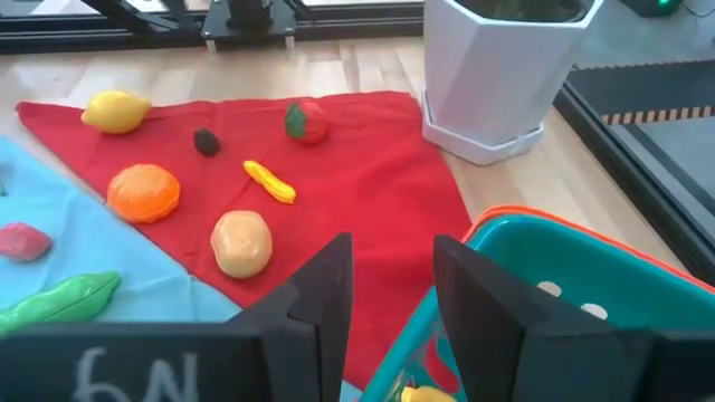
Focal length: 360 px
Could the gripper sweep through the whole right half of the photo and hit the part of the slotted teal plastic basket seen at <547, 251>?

yes

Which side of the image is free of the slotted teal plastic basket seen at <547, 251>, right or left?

left

